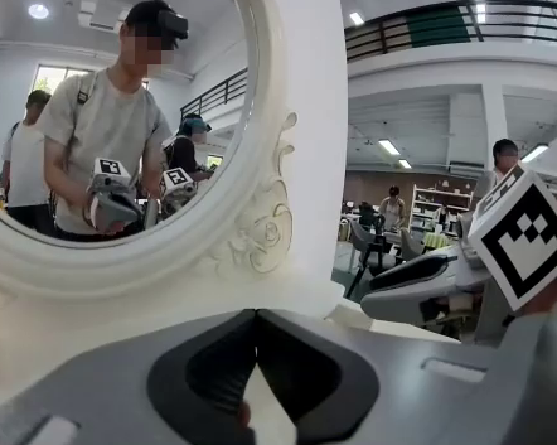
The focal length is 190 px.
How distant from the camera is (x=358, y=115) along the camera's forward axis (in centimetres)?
290.7

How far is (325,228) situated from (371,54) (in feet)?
9.465

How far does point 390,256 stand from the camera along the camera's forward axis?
1.923 m

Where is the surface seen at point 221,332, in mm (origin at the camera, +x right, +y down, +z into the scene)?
(-25, 51, 78)

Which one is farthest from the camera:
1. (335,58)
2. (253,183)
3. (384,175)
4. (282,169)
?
(384,175)

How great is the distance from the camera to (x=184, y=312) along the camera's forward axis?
24.1cm

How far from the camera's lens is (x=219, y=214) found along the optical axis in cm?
25.7

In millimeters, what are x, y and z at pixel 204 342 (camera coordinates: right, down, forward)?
(-29, 50, 67)

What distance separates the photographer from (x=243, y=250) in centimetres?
30.6

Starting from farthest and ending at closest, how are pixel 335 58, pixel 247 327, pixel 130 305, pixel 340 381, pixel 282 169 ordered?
pixel 335 58 > pixel 282 169 > pixel 130 305 > pixel 247 327 > pixel 340 381

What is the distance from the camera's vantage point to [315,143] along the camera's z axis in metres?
0.427

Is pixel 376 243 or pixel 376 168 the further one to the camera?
pixel 376 168

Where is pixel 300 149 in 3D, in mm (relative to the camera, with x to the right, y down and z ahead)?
(47, -149, 376)

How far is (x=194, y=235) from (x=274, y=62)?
31.8 cm

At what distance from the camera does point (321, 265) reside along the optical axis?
60.1cm

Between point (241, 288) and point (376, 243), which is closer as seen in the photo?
point (241, 288)

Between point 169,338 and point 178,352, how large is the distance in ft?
0.039

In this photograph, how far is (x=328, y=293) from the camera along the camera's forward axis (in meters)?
0.357

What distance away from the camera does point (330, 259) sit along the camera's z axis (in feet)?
2.194

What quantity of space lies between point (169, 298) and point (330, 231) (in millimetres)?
506

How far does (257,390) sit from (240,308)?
0.125 m

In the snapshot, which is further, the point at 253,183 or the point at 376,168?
the point at 376,168

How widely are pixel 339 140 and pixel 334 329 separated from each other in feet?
1.934
